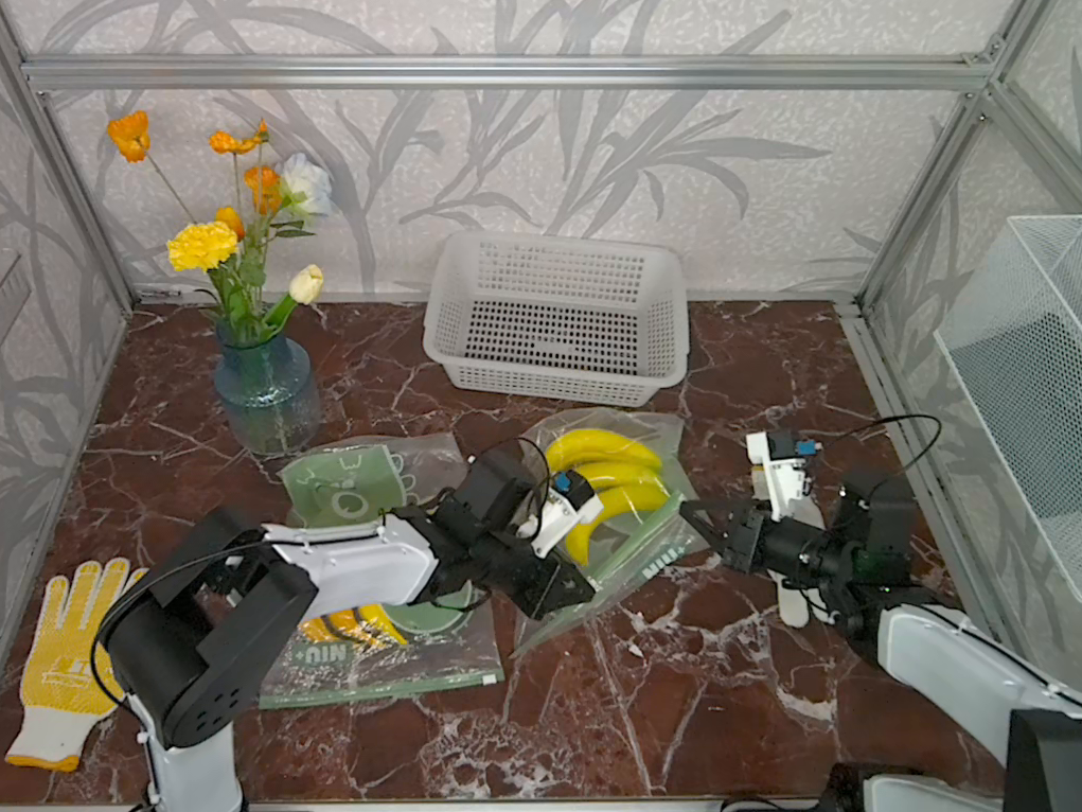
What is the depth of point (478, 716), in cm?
83.8
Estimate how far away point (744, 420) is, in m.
1.09
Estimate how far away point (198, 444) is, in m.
1.06
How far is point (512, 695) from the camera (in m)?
0.85
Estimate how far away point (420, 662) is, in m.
0.87
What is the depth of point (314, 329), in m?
1.20
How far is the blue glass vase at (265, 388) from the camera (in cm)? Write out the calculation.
Actual size ≈ 12.2 cm
Endpoints: (215, 388), (315, 388)
Size in the image = 315 - 215 = 100 px
Focal length ≈ 780 px
Distance from the camera = focal length · actual size / size in the image = 780 · 12.2 / 100 = 95.2 cm
